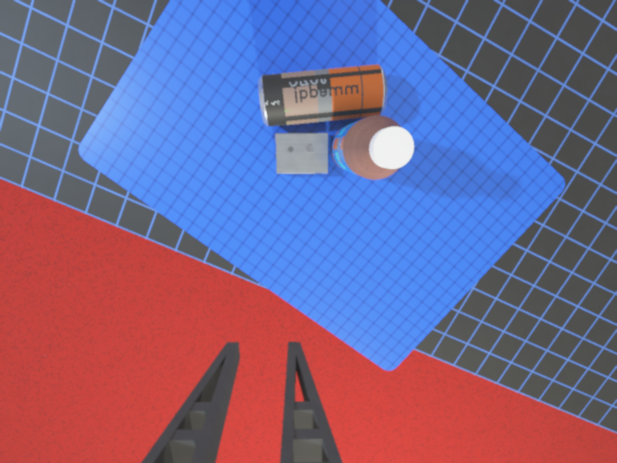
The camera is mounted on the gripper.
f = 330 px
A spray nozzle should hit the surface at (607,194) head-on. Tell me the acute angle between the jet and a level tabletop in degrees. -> 90
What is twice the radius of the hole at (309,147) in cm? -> 1.0
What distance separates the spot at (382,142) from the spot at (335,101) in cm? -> 12.9
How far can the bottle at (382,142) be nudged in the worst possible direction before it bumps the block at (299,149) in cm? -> 0.5
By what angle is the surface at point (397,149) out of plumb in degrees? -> 90
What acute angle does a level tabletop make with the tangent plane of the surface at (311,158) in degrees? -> 0
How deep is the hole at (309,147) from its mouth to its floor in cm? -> 0.6
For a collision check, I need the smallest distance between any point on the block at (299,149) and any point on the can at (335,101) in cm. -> 0.8
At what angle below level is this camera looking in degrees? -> 76
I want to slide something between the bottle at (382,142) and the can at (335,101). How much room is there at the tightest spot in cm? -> 0.5
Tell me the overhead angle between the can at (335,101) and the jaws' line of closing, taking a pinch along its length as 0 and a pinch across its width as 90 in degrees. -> 6
